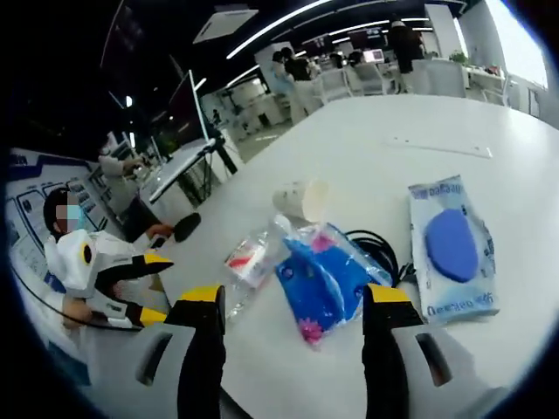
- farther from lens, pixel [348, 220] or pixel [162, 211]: Pixel [162, 211].
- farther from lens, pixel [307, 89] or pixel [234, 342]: Pixel [307, 89].
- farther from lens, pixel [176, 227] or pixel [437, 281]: Pixel [176, 227].
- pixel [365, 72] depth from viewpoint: 2026 mm.
